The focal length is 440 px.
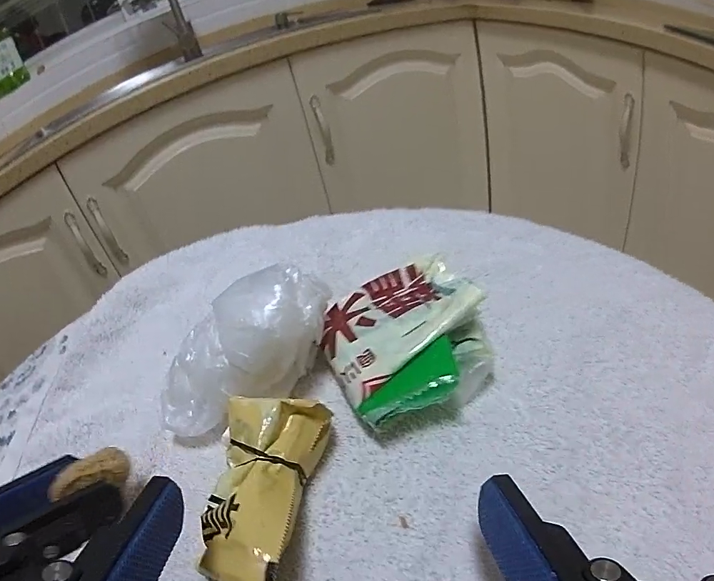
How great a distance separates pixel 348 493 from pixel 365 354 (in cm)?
5.3

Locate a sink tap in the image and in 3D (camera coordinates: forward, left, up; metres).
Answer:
(181, 27), at (0.897, 0.412, 0.676)

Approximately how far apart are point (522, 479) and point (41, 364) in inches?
11.19

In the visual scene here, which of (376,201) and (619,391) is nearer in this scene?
(619,391)

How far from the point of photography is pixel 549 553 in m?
0.073

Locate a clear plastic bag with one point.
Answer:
(253, 336)

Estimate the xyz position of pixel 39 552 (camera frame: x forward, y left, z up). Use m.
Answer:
(0.082, 0.088, -0.069)

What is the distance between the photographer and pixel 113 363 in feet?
0.703

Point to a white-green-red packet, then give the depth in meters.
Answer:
(408, 342), 0.167 meters

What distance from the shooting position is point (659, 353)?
0.523ft

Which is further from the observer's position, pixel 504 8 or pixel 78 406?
pixel 504 8

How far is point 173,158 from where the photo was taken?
671 millimetres

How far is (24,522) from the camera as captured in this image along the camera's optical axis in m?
0.084

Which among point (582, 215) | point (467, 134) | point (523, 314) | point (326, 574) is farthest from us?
point (467, 134)

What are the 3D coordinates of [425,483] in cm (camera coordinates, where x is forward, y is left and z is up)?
(13.9, -2.4, -6.5)

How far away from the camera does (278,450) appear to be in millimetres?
136

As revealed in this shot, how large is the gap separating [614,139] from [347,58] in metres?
0.496

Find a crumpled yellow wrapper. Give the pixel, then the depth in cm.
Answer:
(265,485), 12.5 cm

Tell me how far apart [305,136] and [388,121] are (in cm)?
17.5

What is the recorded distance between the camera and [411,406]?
0.488 feet

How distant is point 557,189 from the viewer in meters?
0.859
